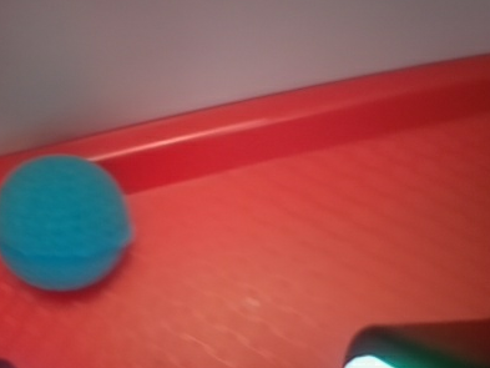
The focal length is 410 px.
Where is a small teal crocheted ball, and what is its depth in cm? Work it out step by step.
Location: (61, 230)
Opposite edges: (43, 158), (75, 288)
Apparent size = √((75 - 43)² + (288 - 158)²) = 134 px
Actual size ≈ 4.4 cm
Depth = focal length · actual size / apparent size = 410 · 4.4 / 134 = 13.5 cm
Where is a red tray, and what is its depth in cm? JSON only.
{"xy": [292, 230], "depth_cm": 15.4}
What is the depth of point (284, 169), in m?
0.162
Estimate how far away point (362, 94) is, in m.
0.159
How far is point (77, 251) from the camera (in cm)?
12.8
